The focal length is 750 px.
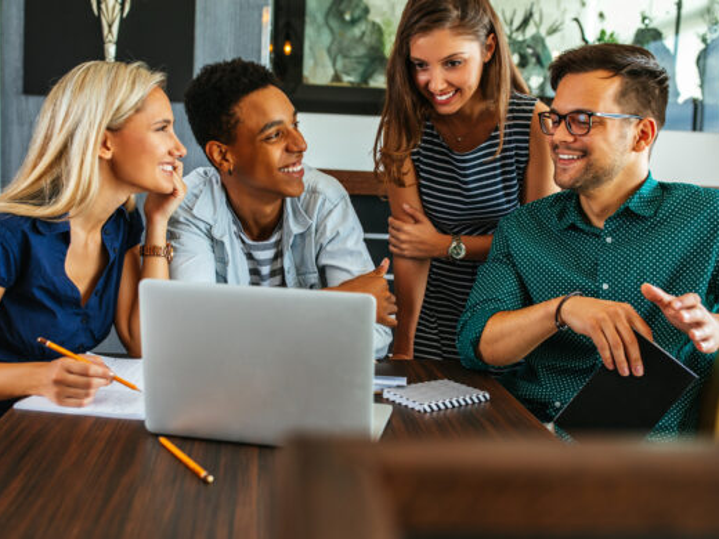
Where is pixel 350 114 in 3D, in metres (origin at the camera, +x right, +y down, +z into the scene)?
(-0.04, -0.72, 3.44)

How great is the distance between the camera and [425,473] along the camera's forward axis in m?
0.28

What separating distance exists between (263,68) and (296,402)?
1396mm

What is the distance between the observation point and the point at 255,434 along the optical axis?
1071 mm

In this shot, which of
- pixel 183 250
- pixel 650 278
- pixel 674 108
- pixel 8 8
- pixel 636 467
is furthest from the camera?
pixel 674 108

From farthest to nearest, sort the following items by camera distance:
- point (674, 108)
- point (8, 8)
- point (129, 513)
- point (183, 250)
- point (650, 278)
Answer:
point (674, 108) → point (8, 8) → point (183, 250) → point (650, 278) → point (129, 513)

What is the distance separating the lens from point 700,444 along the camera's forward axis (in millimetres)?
295

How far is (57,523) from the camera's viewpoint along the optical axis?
0.81 meters

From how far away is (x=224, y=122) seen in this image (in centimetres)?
205

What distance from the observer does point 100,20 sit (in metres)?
2.96

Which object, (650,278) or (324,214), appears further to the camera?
(324,214)

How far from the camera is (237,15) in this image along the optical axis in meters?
3.02

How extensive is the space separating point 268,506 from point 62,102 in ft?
3.62

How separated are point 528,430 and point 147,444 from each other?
1.92 feet

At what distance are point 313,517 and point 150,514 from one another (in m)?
0.65

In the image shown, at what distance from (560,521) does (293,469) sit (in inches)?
4.0

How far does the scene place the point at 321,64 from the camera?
3387mm

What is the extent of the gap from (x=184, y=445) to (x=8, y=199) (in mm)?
793

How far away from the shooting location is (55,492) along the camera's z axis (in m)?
0.88

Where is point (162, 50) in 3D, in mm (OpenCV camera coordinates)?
(-794, -883, 2985)

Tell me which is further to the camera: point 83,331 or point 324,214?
point 324,214

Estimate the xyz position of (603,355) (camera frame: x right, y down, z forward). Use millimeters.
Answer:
(421, 149, 1304)

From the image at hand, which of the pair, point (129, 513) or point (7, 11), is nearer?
point (129, 513)
